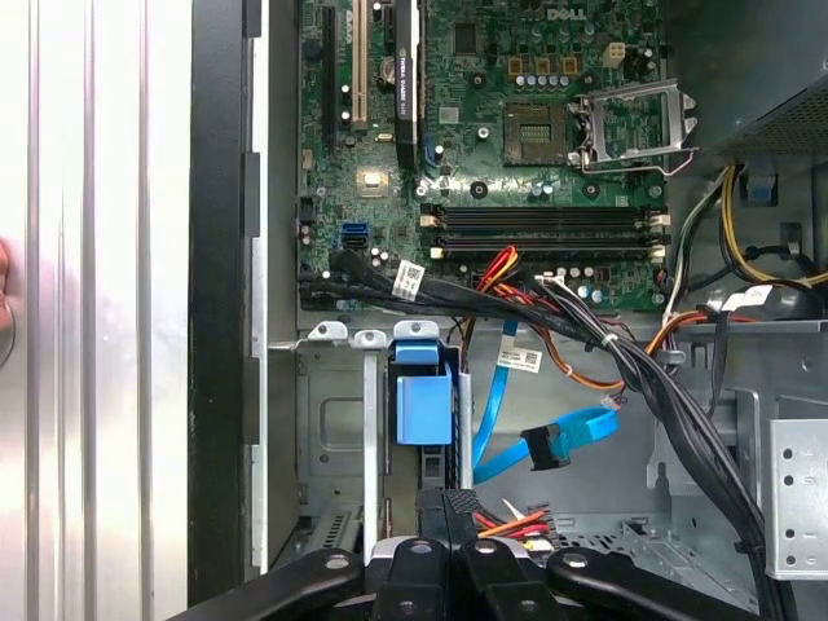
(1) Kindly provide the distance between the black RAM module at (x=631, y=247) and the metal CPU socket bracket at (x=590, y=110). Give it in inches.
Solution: 4.0 inches
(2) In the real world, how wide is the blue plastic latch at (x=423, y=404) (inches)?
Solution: 0.9 inches
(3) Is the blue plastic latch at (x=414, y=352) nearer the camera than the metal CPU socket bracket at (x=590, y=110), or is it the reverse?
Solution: the blue plastic latch
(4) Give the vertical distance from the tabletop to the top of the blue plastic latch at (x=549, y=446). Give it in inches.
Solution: 7.4 inches
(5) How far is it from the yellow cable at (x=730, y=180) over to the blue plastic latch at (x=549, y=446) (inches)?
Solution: 10.2 inches
